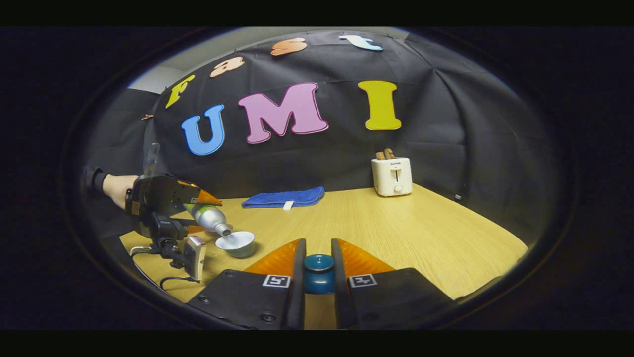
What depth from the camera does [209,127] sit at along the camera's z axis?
684 mm

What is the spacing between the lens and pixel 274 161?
0.715 m

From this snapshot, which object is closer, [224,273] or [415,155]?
[224,273]

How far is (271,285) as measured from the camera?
0.206ft

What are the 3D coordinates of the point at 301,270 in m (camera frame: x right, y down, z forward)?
(-0.011, 0.066, 0.089)

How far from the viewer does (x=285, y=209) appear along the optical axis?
582mm

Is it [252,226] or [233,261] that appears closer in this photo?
[233,261]

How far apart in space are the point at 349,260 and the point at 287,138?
655 millimetres

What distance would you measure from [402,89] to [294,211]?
734 mm

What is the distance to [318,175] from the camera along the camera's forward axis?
2.356 feet

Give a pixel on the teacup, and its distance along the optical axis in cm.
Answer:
(237, 243), 27.6 cm

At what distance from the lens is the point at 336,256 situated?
0.108 m

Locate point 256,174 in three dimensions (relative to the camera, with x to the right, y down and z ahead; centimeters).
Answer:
(-30.6, -4.5, 75.1)

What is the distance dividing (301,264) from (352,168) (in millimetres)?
630

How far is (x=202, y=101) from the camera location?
2.066ft

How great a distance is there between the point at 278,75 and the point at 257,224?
73.2 cm

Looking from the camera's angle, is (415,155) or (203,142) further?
(203,142)

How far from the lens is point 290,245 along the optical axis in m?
0.131
